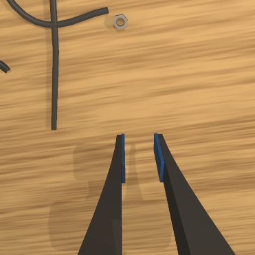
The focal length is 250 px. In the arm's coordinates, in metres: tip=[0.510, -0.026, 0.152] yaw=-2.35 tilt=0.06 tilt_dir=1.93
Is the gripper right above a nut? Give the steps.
Nut: at (120, 26)
Where the gripper would land: (134, 75)
Gap right in the picture ≈ -0.015 m
Gap up in the picture ≈ 0.055 m
Picture right, in the arm's axes = (cos(yaw), sin(yaw)) = (cos(-2.35), sin(-2.35)) = (-0.703, -0.711)
Picture up, in the arm's axes = (-sin(yaw), cos(yaw)) = (0.711, -0.703)
Move = gap right * picture right + gap up * picture up = -0.015 * (-0.703, -0.711) + 0.055 * (0.711, -0.703) = (0.050, -0.028) m
New position = tip + move = (0.510, -0.026) + (0.050, -0.028) = (0.560, -0.054) m
Distance to move = sqrt(0.050^2 + (-0.028)^2) = 0.057 m
Lined up (within 0.02 m)? 0.057 >= 0.02, so no
